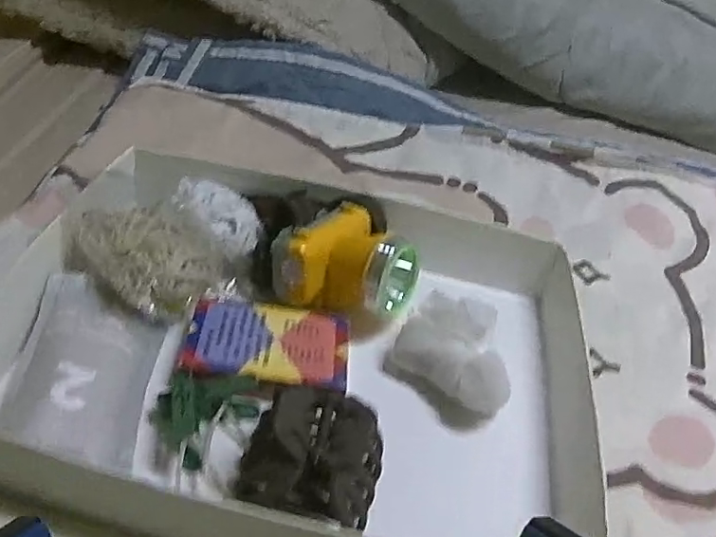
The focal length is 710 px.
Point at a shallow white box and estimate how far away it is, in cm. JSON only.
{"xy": [577, 369], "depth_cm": 37.5}
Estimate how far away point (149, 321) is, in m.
0.403
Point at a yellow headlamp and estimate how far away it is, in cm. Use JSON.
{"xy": [335, 265], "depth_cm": 41.8}
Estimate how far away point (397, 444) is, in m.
0.369
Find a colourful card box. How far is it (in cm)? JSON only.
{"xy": [268, 342], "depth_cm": 38.7}
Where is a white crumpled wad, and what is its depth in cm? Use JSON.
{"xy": [453, 355], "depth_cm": 38.1}
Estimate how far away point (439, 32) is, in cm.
70.6
